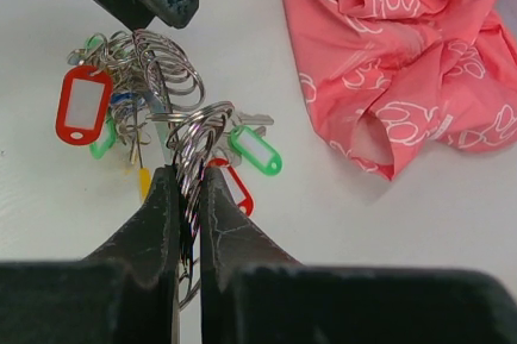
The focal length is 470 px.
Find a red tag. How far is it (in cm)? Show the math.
Location: (86, 87)
Edges: (73, 145), (92, 66)
Apparent size = √((92 − 73)² + (145 − 66)²) = 81 px
True size ≈ 3.7 cm
Distance from the camera = focal length × true size / apparent size = 470 × 3.7 / 81 = 21.5 cm
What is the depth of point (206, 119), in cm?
13.5
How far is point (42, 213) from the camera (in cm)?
29.4
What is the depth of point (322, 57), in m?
0.392
